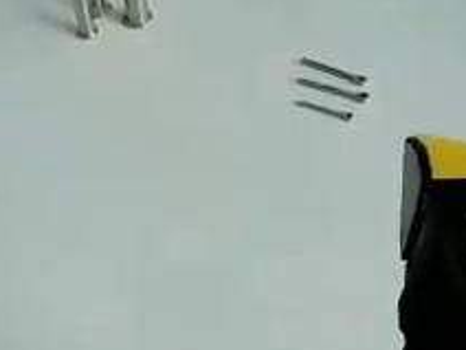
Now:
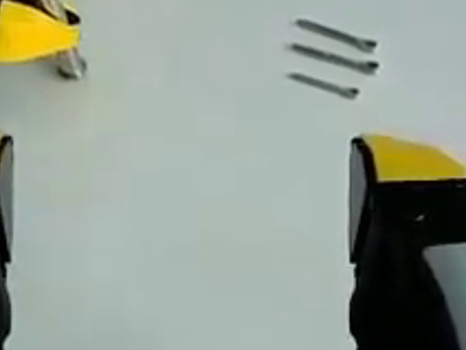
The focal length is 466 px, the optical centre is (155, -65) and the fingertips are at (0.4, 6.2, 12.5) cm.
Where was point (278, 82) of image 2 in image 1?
[285, 109]
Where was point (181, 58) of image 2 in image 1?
[202, 89]
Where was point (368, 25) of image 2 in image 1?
[359, 63]
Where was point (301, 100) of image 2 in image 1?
[305, 124]
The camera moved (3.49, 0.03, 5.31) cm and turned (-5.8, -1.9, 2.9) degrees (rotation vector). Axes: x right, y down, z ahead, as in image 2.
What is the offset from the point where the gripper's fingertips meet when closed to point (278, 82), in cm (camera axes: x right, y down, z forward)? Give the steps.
Match in image 1: (285, 109)
Lens distortion: too large to triangulate
Depth by eye ~ 23.9 cm
Right of the camera ~ 6.6 cm
Down from the camera ~ 8.0 cm
From the fingertips = (right, down, depth) - fingertips = (6.6, 8.0, 23.9) - (0.4, 6.2, 12.5) = (6.2, 1.8, 11.4) cm
Between the fingers? no
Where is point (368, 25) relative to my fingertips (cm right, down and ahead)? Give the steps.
Match in image 1: (359, 63)
Lens distortion: too large to triangulate
Depth by eye ~ 26.4 cm
Right of the camera ~ 13.1 cm
Down from the camera ~ 5.6 cm
From the fingertips = (right, down, depth) - fingertips = (13.1, 5.6, 26.4) - (0.4, 6.2, 12.5) = (12.7, -0.6, 13.9) cm
Between the fingers? no
